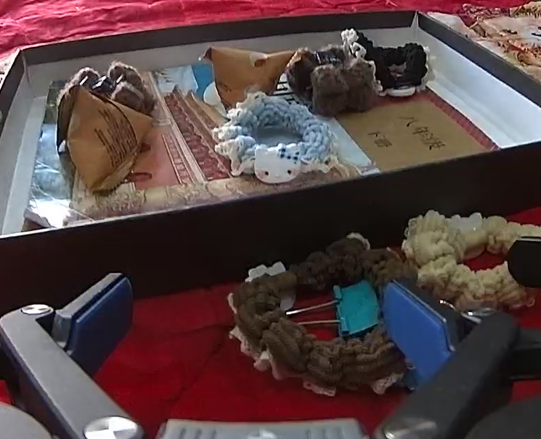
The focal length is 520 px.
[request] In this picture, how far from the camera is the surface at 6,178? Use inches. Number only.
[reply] 10
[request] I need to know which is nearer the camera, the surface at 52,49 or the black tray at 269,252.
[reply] black tray at 269,252
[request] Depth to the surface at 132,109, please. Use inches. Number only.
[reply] 11
